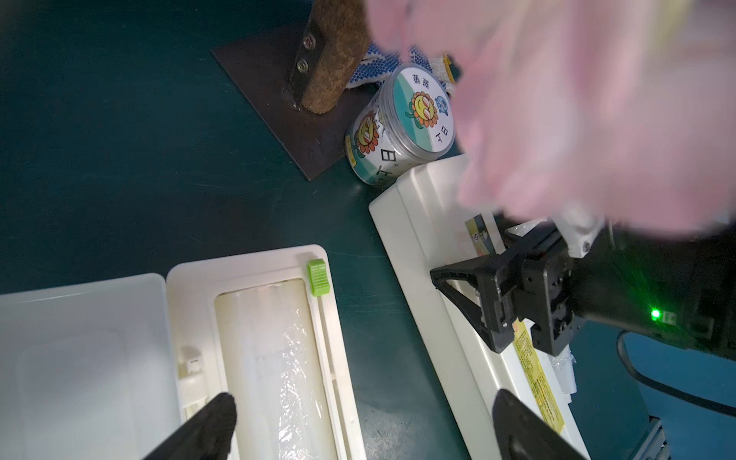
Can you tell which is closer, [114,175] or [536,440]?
[536,440]

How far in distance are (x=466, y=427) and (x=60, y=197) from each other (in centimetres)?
39.4

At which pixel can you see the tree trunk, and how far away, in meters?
[331, 55], 0.208 meters

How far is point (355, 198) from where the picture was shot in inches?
11.07

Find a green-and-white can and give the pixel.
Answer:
(402, 131)

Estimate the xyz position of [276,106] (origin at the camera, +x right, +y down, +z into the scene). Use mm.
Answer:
(-87, -130, 256)

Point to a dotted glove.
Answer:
(373, 63)

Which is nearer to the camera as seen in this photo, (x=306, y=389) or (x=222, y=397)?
(x=222, y=397)

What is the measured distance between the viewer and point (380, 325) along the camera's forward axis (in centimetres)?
27.1

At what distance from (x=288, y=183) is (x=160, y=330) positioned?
155 mm

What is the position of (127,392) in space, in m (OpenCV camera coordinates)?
(-0.113, 0.065, 0.122)

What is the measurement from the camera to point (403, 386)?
0.271m

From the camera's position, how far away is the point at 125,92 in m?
0.201

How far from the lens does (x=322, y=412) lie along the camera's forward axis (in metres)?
0.169

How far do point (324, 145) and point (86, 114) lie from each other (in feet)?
0.598

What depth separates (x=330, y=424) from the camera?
0.171m

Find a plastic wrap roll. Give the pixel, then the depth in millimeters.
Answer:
(275, 358), 161 millimeters

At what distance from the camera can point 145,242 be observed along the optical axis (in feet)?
0.627

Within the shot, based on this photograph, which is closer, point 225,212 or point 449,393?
point 225,212

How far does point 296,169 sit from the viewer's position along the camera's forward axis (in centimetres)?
25.6

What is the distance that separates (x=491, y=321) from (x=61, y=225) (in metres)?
0.294
